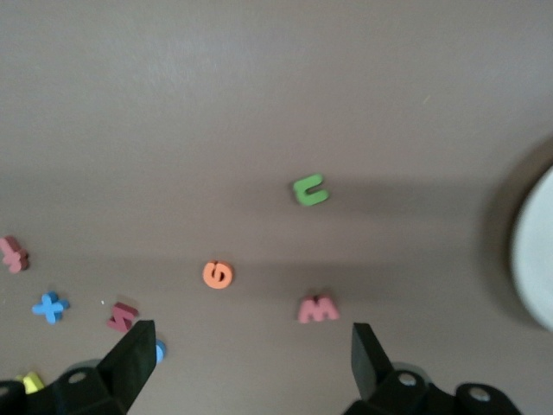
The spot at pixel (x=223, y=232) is 0.0 centimeters above the table.
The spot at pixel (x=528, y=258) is 1.6 centimeters above the table.
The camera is 28.7 centimeters above the table.
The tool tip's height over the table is 14.2 centimeters.
